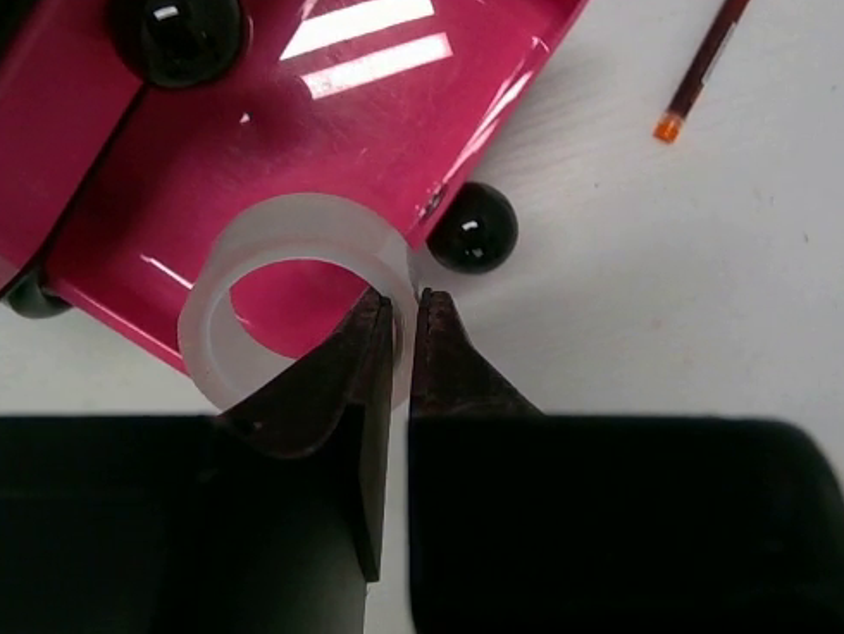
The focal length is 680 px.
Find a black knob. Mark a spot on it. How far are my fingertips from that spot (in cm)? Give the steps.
Where the fingertips would meet: pixel (408, 305), depth ≈ 14.9 cm
Black knob: pixel (176, 14), depth ≈ 14.5 cm
Forward = object depth - fingertip depth = 14.5 - 14.9 = -0.4 cm
Right of the fingertips ≈ -5.0 cm
Down from the fingertips ≈ -6.3 cm
Distance = √(forward² + right² + down²) = √((-0.4)² + (-5.0)² + (-6.3)²) = 8.1 cm
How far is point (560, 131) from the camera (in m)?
0.302
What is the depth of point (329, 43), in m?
0.230
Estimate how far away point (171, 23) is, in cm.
14.5
